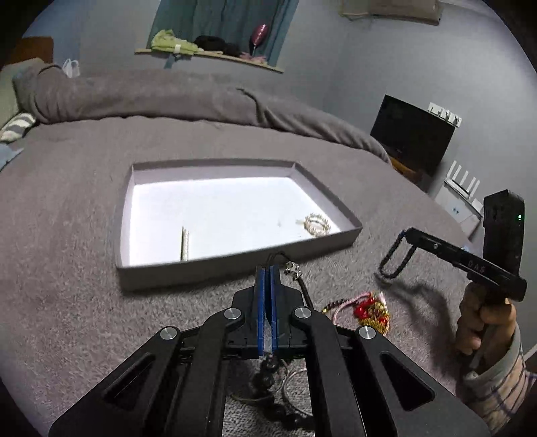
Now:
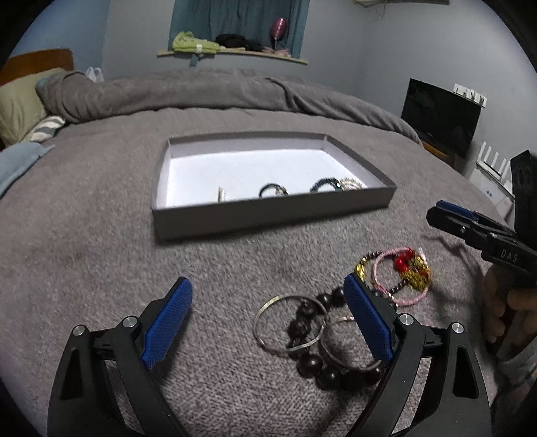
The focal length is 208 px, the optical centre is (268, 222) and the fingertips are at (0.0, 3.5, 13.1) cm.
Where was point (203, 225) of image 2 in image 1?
[168, 279]
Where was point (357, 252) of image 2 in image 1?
[319, 301]
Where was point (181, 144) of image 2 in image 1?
[145, 170]
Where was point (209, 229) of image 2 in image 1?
[173, 282]
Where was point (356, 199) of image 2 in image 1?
[321, 244]
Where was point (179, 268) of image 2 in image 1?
[149, 323]
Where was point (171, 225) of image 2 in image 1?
[136, 280]
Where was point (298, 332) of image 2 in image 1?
[263, 386]
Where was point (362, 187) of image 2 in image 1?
[327, 226]
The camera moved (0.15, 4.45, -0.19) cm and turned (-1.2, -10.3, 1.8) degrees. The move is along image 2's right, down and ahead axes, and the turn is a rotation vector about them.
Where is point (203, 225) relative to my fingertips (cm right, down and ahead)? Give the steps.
Match in image 1: (168, 279)
Lens distortion: too large to triangulate
Estimated depth: about 17.2 cm
Right of the camera = (x - centre x) * depth / focal length = (203 - 268) * 17.2 / 208 = -5.4 cm
Down from the camera = (y - centre y) * depth / focal length = (225 - 222) * 17.2 / 208 = 0.2 cm
Offset = (right, down, depth) - fingertips = (-5.4, 0.2, 17.2) - (0.0, 3.5, 13.1) = (-5.4, -3.3, 4.1) cm
Would the fingertips close on that exact spot? no
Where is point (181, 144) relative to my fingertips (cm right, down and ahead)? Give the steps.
Match in image 1: (145, 170)
Lens distortion: too large to triangulate
Estimated depth: about 28.8 cm
Right of the camera: about -13.7 cm
Down from the camera: about -12.1 cm
Offset = (right, down, depth) - fingertips = (-13.7, -12.1, 28.8) - (0.0, 3.5, 13.1) = (-13.7, -15.6, 15.7) cm
Would the fingertips close on that exact spot? no
